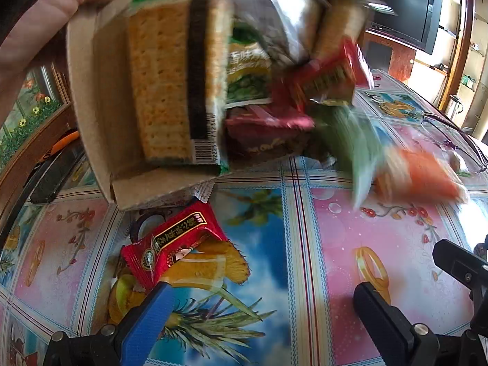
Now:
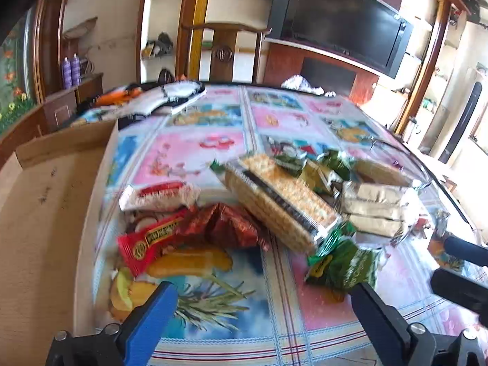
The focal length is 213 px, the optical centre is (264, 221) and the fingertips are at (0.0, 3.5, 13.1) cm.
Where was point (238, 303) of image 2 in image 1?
[252, 327]
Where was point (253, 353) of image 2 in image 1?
out of view
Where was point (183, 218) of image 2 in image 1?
[195, 214]
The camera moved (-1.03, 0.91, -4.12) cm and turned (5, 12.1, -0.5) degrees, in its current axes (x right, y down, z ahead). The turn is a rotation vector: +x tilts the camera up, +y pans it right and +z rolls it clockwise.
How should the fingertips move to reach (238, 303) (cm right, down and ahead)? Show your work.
In image 1: (252, 327)
Lens distortion: large, but it has little effect on this depth
Corrected for the turn = (252, 327) rotated by (-5, -12.1, 0.5) degrees = (203, 356)
Parallax in y = 356 - 303 = 53 px
Pixels from centre = 356 - 221 = 135 px
Depth = (focal length * move down - pixels from centre * move ahead) / parallax = (213 * 0.91 - 135 * (-4.12)) / 53 = (193.83 - (-556.2)) / 53 = 750.03 / 53 = 14.2 cm
Right of the camera ≈ -1.8 cm
Down from the camera ≈ 5.8 cm
Offset = (right, down, depth) - fingertips = (-1.8, 5.8, 14.2) - (0.0, 3.5, 13.1) = (-1.8, 2.3, 1.1) cm
Between the fingers? no
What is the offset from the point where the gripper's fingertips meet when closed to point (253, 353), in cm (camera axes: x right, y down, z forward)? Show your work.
In image 1: out of view, so can't triangulate
Depth ≈ 11.2 cm
Right of the camera ≈ -0.7 cm
Down from the camera ≈ 8.1 cm
Offset = (right, down, depth) - fingertips = (-0.7, 8.1, 11.2) - (0.0, 3.5, 13.1) = (-0.7, 4.6, -1.9) cm
Between the fingers? no
